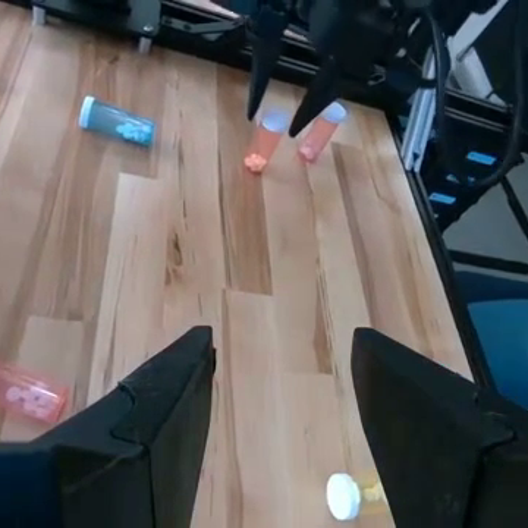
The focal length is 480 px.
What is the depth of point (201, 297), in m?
0.360
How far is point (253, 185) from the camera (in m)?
0.448
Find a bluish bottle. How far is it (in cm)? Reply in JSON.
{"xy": [103, 118], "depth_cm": 41.0}
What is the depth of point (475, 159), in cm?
66.7
